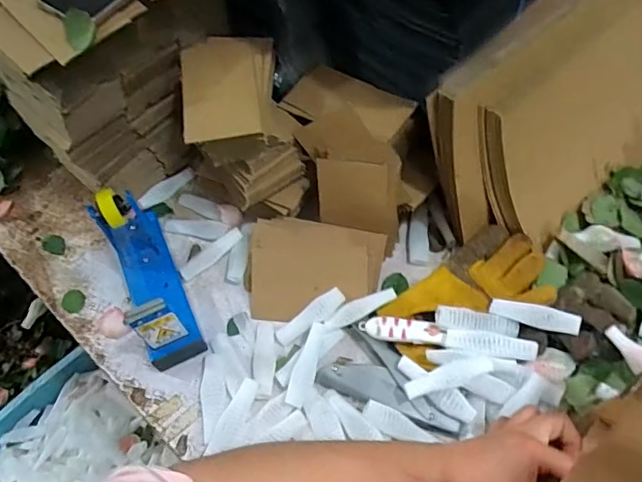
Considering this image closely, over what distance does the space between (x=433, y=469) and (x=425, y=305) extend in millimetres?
220

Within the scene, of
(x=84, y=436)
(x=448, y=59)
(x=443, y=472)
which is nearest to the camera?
(x=443, y=472)

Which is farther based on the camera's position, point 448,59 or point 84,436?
point 84,436

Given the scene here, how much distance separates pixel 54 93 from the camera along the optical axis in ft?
1.717

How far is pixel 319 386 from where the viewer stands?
0.539 m

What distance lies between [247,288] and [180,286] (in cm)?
8.3

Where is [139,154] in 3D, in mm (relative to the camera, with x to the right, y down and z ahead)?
(-240, -115, 664)

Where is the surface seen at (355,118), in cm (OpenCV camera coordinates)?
(3.7, -13.3, 54.4)

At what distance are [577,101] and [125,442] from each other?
1.069 meters

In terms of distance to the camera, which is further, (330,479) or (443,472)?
(443,472)

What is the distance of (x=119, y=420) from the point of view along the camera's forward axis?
1.116 m

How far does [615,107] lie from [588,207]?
14.0 cm

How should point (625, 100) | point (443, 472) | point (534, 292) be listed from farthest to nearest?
1. point (625, 100)
2. point (534, 292)
3. point (443, 472)

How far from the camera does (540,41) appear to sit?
1.794ft

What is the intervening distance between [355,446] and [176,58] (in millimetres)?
462

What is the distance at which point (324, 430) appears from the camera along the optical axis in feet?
1.704

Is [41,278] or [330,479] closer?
[330,479]

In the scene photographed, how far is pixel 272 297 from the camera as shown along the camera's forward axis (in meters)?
0.607

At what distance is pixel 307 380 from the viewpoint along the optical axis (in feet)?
1.757

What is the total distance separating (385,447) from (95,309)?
1.409 feet

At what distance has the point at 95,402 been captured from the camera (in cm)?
112.2

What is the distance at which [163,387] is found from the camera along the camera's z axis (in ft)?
1.870

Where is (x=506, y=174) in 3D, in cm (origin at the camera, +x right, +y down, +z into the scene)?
(20.5, -7.3, 55.4)
